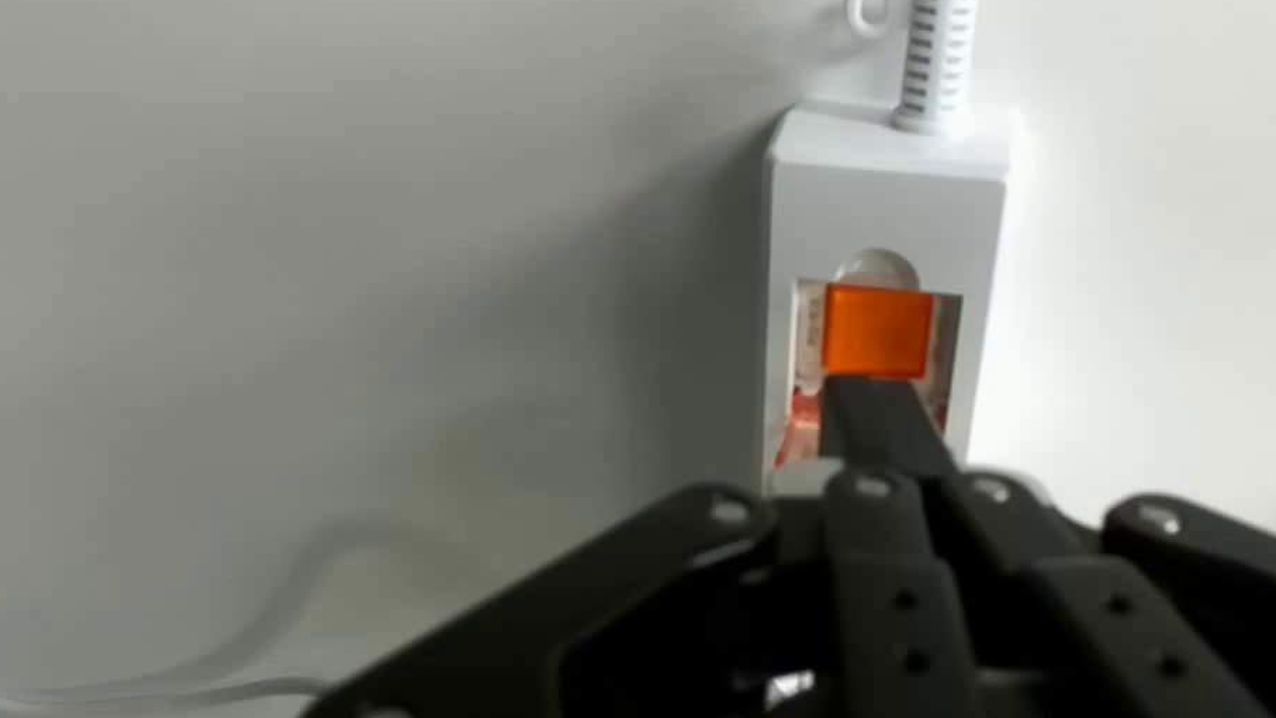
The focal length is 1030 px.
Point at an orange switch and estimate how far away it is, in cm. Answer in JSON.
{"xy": [879, 318], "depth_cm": 22.3}
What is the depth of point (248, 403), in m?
0.331
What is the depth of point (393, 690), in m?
0.090
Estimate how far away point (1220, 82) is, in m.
0.217
